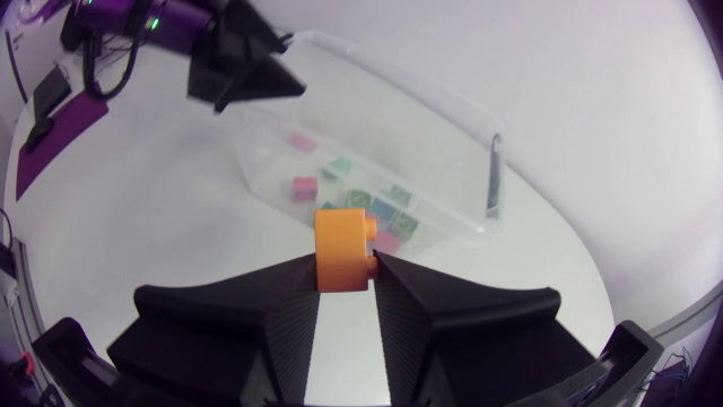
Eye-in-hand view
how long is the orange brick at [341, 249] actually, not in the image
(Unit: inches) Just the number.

1.2

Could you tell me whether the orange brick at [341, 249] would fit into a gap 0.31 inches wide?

no

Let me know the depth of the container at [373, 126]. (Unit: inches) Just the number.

13.8

